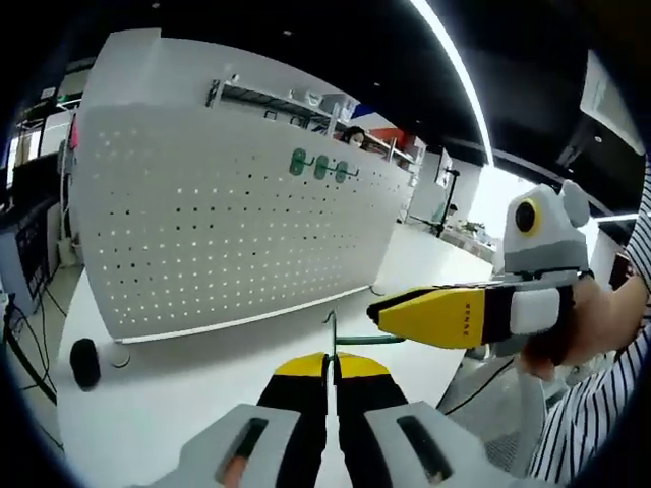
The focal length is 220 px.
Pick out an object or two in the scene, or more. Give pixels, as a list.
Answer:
- green hook [351, 339]

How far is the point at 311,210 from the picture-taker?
15.55 inches

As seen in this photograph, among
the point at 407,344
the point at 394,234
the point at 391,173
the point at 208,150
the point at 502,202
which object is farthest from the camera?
the point at 502,202

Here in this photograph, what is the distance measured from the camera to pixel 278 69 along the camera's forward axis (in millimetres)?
2085

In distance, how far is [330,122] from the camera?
241.5cm

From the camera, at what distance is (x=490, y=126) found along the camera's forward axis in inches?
102.05

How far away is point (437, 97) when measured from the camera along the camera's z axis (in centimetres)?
247.5

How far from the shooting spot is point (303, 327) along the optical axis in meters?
0.44

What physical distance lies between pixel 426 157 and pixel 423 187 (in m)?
0.89

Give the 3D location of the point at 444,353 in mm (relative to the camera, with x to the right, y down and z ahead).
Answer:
(286, 249, 430)

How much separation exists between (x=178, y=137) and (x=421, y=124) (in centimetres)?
486.5

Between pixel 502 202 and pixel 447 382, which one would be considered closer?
pixel 447 382

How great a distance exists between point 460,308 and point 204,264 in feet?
1.09

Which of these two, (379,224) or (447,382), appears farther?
(379,224)

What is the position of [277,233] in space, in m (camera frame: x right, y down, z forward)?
(-0.087, -0.032, 0.367)

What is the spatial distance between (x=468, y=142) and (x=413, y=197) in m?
2.07

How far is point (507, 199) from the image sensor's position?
3.85 meters

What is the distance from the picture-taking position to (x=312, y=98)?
87.28 inches
